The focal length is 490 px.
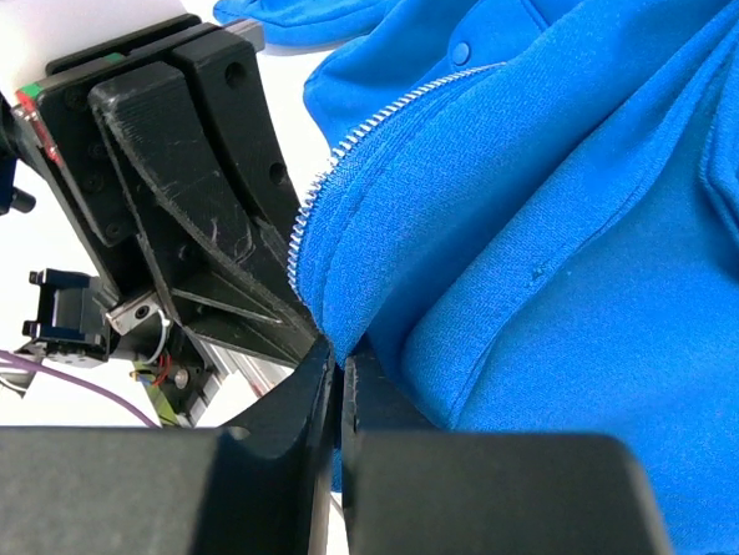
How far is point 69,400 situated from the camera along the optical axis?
664mm

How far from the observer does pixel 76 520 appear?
29 millimetres

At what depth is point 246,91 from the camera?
0.148 metres

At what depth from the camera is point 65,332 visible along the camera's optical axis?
42.8cm

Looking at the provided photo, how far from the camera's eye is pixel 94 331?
0.448m

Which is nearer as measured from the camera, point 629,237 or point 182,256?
point 629,237

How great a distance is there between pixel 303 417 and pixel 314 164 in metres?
0.409

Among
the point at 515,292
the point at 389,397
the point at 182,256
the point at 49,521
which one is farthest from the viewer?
the point at 182,256

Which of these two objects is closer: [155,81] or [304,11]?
[155,81]

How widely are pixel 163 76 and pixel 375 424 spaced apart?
0.107 m

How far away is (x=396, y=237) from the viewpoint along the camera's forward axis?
0.112 meters

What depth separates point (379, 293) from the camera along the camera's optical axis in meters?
0.117

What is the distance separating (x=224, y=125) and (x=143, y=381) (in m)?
0.493

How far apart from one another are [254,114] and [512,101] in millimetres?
80

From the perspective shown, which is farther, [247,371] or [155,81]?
[247,371]

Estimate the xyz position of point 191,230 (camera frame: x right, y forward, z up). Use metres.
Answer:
(-0.053, 0.145, 0.014)

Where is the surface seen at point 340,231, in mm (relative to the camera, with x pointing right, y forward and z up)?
(-7, 117, 11)

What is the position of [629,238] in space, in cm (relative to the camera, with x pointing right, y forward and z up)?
(6.9, 12.8, 1.0)

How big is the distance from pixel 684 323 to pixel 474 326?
5.7 cm

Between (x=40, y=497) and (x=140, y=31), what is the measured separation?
145 mm

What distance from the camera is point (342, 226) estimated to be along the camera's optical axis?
0.384ft

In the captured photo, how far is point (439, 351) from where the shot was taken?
0.413 feet

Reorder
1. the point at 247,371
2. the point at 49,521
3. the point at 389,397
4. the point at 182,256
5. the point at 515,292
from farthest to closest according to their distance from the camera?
the point at 247,371 > the point at 182,256 > the point at 515,292 > the point at 389,397 > the point at 49,521
